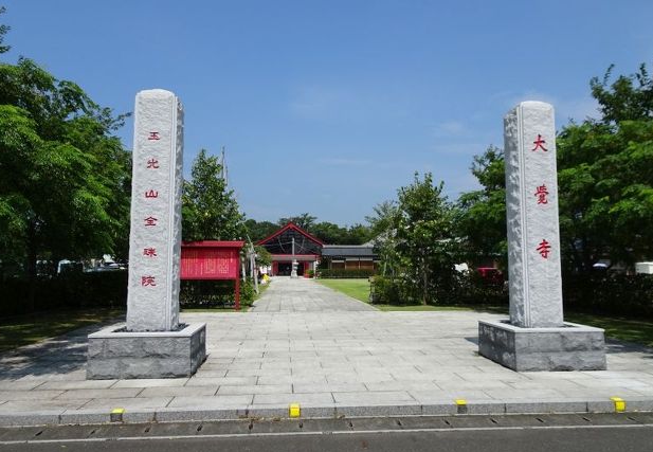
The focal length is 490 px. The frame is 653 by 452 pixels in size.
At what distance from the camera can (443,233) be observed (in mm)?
20093

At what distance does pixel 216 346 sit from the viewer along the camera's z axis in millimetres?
10372

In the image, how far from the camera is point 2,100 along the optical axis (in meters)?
9.19

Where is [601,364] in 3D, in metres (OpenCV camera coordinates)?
(4.49, 2.26, 7.94)

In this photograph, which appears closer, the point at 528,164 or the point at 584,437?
the point at 584,437

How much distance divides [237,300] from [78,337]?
6.99 meters

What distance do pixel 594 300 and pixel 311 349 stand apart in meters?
13.2

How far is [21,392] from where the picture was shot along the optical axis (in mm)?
6687

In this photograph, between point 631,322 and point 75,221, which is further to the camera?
point 631,322

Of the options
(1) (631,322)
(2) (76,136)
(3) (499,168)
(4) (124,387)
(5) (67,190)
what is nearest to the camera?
(4) (124,387)

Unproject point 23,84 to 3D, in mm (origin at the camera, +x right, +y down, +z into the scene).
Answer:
(-5959, -2792, 9542)

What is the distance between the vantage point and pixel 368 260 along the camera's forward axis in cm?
6173

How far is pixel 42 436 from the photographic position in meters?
5.29

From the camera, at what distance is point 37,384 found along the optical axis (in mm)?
7082

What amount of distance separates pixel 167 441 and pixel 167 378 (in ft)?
8.15

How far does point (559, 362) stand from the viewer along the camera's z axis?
789cm

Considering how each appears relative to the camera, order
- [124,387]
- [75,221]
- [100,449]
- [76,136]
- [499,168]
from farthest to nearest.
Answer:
1. [499,168]
2. [76,136]
3. [75,221]
4. [124,387]
5. [100,449]

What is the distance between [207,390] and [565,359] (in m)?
5.66

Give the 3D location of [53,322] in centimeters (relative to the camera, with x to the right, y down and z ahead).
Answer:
(-815, 287, 1454)

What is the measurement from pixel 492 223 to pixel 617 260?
449 cm

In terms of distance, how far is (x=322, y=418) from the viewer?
5.83 meters

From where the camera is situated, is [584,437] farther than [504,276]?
No

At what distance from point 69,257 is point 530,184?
48.4 feet
